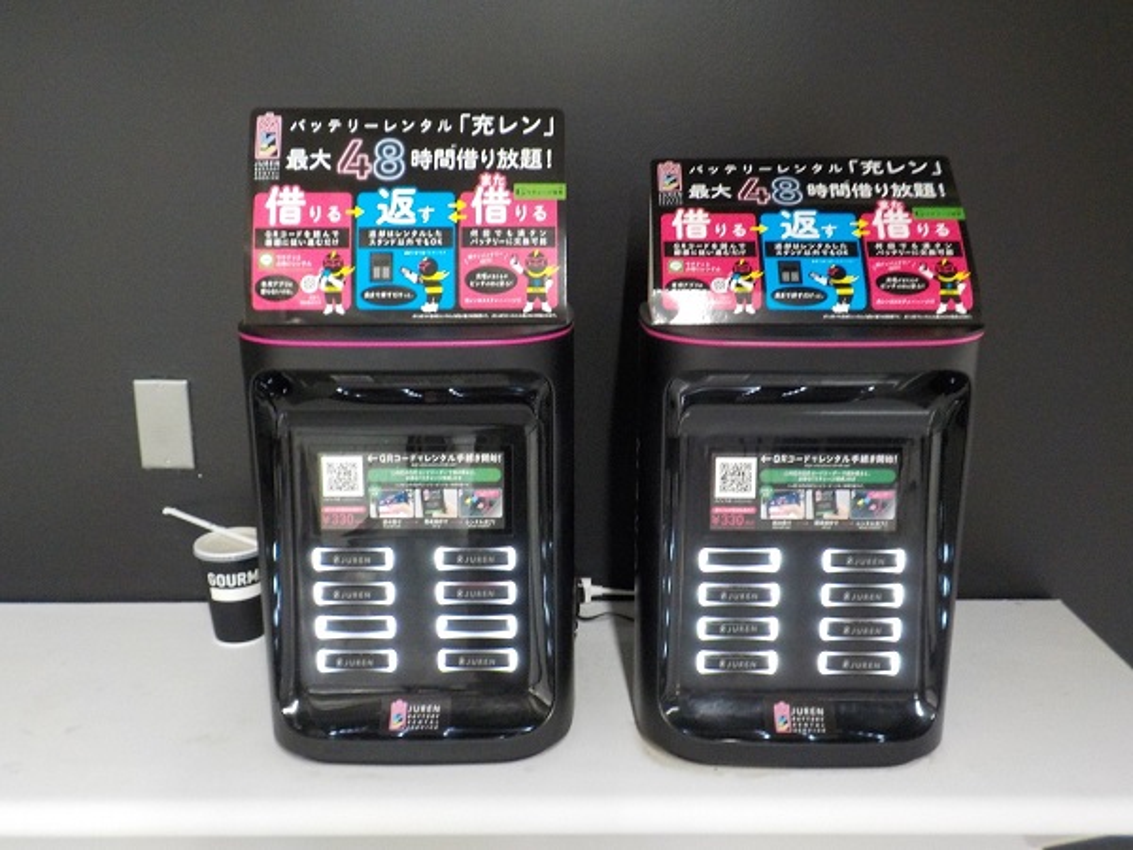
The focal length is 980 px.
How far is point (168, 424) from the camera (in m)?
1.288
